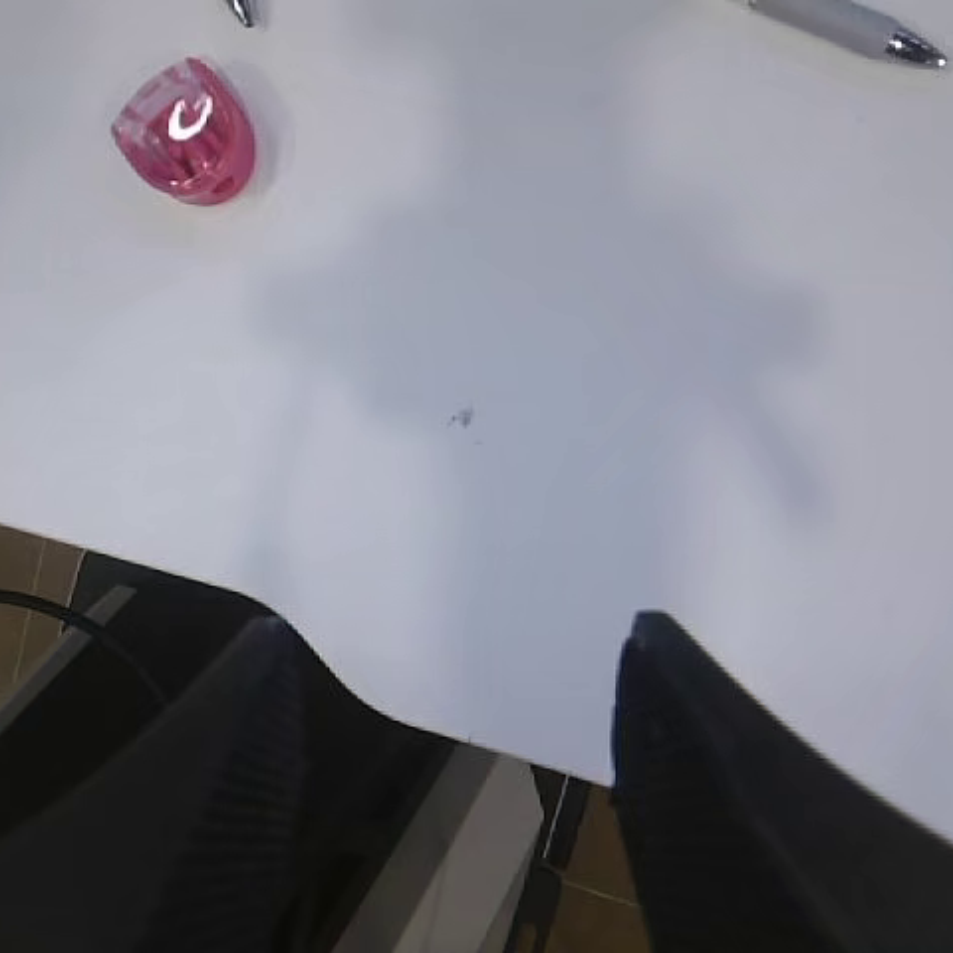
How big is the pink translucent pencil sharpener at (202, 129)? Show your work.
True size ≈ 3.7 cm
Edge pixels: (142, 175), (238, 103)
Apparent size = √((238 − 142)² + (175 − 103)²) = 120 px
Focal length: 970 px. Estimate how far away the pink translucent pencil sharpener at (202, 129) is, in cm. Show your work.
Distance from the camera = focal length × true size / apparent size = 970 × 3.7 / 120 = 29.9 cm
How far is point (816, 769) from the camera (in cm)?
8.3
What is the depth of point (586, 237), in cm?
29.4
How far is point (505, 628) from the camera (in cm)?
30.0
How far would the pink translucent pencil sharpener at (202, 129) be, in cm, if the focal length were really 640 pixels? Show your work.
Distance from the camera = focal length × true size / apparent size = 640 × 3.7 / 120 = 19.7 cm
